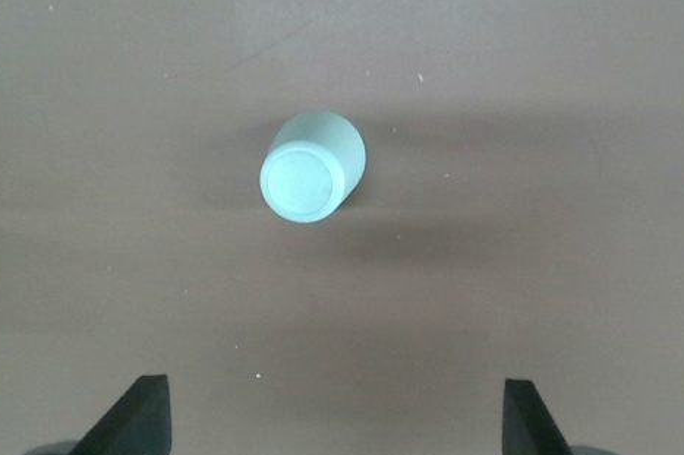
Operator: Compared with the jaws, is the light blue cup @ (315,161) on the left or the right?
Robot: Left
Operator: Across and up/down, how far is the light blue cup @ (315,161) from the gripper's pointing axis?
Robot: Left 1.1 inches, up 2.1 inches
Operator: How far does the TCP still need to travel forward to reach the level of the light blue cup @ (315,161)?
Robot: ~8.2 inches
